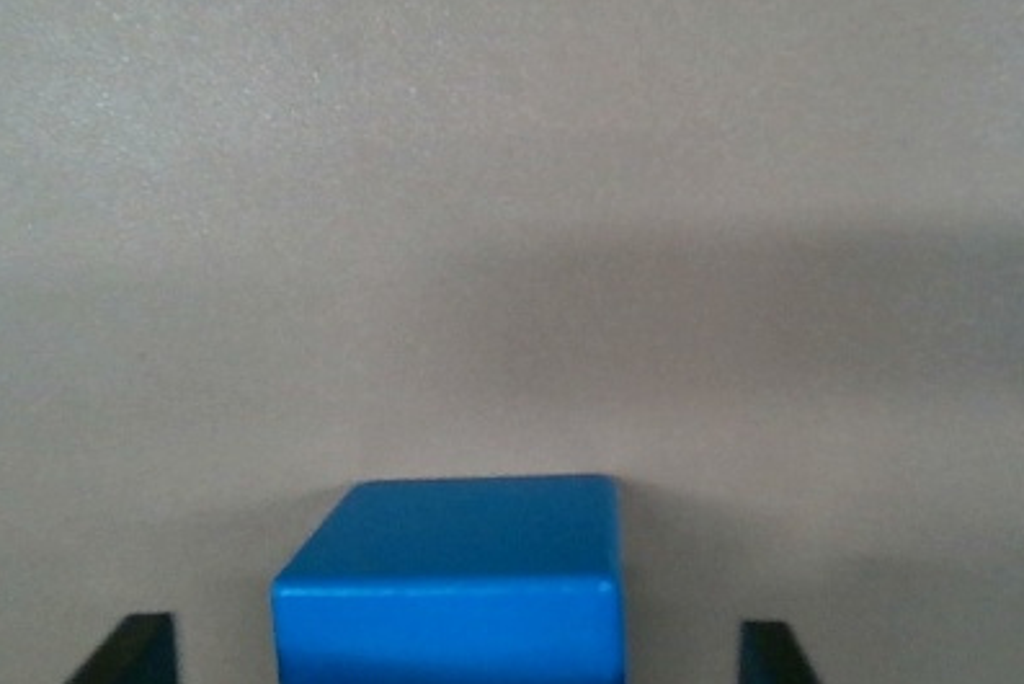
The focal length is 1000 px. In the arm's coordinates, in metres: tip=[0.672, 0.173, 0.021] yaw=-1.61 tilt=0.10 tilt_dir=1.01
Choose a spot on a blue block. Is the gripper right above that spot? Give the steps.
Blue block: at (452, 636)
Spot straight below the gripper: (469, 648)
Gap right in the picture ≈ 0.001 m
Gap up in the picture ≈ 0.013 m
Picture right, in the arm's axes = (cos(yaw), sin(yaw)) = (cos(-1.61), sin(-1.61)) = (-0.039, -0.999)
Picture up, in the arm's axes = (-sin(yaw), cos(yaw)) = (0.999, -0.039)
Move = gap right * picture right + gap up * picture up = 0.001 * (-0.039, -0.999) + 0.013 * (0.999, -0.039) = (0.013, -0.002) m
Goal = tip + move = (0.672, 0.173) + (0.013, -0.002) = (0.685, 0.171) m
Length of the move = sqrt(0.013^2 + (-0.002)^2) = 0.013 m
Lined up (within 0.02 m)? 0.013 < 0.02, so yes
